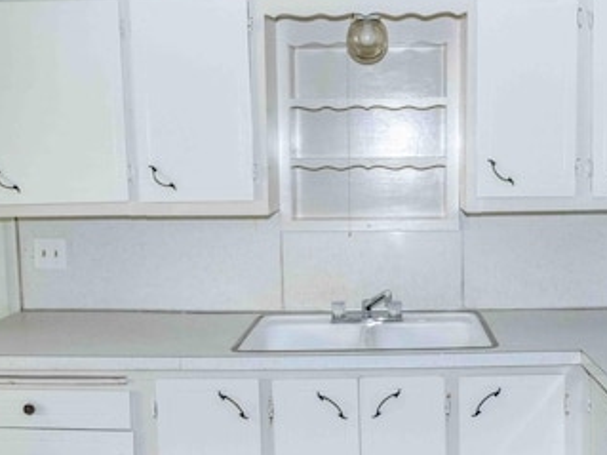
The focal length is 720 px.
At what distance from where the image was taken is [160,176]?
8.16 ft

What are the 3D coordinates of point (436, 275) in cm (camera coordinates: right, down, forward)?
(51, 18, 272)

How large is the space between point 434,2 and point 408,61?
36 centimetres

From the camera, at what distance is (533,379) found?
6.93 feet

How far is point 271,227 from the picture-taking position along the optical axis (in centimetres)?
279

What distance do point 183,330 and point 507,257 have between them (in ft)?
3.99

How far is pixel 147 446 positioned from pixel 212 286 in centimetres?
72

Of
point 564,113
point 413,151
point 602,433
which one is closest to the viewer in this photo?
point 602,433

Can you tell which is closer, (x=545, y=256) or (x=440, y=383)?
(x=440, y=383)

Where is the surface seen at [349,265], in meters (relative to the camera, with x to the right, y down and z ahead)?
(0.18, 0.15, 2.76)

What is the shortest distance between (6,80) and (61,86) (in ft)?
0.62

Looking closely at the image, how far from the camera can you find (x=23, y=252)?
2.96m

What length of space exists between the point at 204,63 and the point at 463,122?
93cm

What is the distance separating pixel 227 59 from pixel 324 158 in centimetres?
55

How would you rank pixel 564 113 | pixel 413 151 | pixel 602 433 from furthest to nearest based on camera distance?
pixel 413 151
pixel 564 113
pixel 602 433

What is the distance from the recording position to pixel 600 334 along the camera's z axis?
2.25 m

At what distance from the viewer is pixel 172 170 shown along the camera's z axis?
2.48 m

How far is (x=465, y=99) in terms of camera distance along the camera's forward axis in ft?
8.42

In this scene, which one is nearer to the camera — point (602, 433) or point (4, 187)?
point (602, 433)

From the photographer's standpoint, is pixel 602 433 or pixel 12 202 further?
pixel 12 202

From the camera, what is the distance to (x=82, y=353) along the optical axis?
7.58ft

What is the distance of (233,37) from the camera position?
2.43 metres

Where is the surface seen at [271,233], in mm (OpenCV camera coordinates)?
(-118, 23, 2787)
